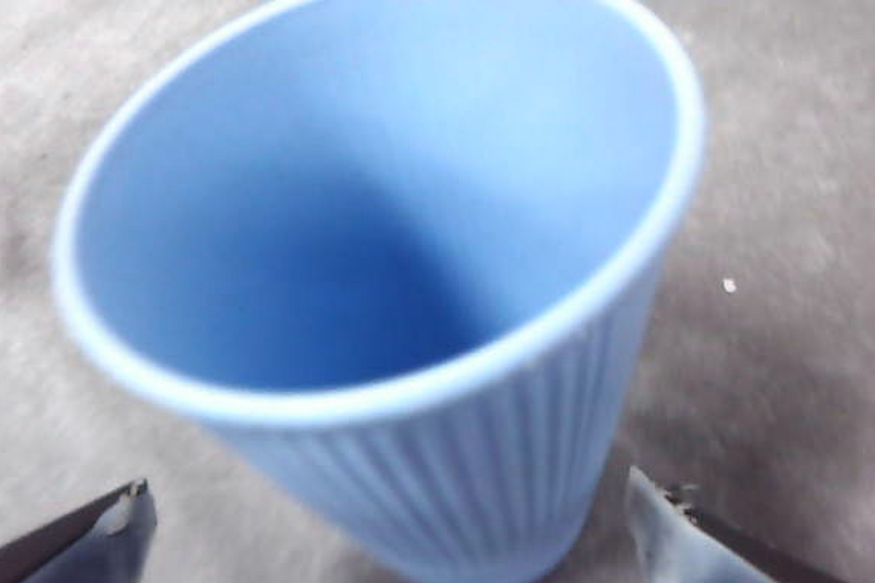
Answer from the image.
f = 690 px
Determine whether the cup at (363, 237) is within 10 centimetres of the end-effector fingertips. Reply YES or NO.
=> YES
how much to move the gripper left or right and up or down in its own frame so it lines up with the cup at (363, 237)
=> left 0.7 centimetres; up 4.6 centimetres
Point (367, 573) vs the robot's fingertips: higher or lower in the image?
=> lower
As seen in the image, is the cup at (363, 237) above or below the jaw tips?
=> above
